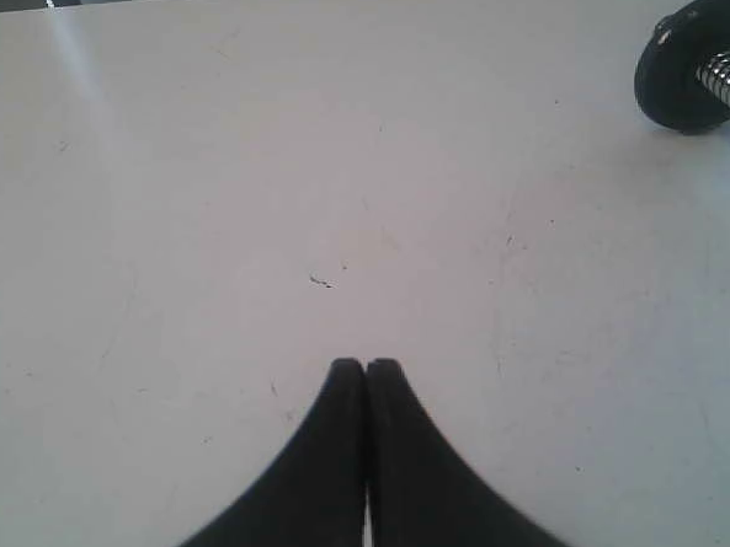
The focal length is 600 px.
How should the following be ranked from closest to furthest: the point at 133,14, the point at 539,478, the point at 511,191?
the point at 539,478, the point at 511,191, the point at 133,14

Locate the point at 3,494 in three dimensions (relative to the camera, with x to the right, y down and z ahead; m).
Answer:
(-0.147, 0.090, 0.251)

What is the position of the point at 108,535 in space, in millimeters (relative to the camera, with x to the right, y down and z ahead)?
(-97, 99, 237)

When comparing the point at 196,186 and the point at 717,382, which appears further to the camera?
the point at 196,186

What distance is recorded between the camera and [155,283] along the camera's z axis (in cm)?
33.1

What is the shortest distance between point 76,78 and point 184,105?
12.3cm

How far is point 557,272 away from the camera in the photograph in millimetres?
321

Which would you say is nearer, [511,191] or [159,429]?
[159,429]

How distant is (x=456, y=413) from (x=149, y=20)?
0.525m

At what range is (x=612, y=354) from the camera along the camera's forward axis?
0.282 metres

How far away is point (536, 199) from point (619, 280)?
0.075 m

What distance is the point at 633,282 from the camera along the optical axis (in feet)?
1.028

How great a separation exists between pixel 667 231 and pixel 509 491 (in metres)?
0.184

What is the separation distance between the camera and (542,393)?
0.269 meters

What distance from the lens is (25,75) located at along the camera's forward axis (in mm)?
528

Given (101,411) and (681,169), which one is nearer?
(101,411)

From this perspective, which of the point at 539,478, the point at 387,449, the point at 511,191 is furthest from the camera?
the point at 511,191

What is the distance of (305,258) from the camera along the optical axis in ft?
1.107

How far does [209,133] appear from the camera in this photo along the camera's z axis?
440 mm

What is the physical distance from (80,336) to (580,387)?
0.241m

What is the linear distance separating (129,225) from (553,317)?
25.1cm

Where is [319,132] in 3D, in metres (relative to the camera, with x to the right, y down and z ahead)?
(-0.033, -0.102, 0.431)

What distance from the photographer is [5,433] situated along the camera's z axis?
271 millimetres
